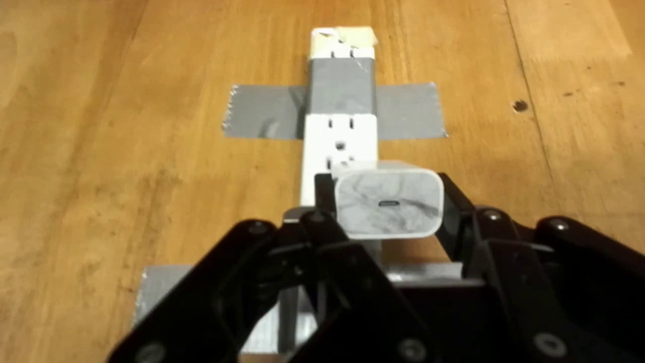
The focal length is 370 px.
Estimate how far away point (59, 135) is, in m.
0.277
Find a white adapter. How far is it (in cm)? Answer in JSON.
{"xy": [389, 224], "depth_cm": 14.9}
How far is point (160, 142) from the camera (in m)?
0.267
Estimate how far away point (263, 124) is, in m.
0.270
